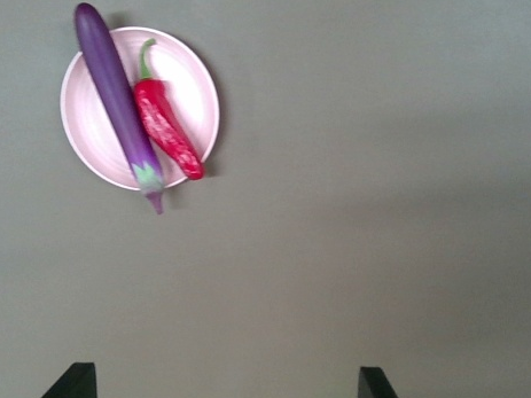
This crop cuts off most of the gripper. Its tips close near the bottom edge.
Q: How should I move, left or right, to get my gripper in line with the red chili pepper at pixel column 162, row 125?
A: Left
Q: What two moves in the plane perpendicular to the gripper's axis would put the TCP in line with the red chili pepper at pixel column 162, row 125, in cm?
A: 10.1 cm to the left; 14.8 cm up
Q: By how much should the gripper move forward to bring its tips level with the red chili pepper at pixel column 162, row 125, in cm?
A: 37.6 cm
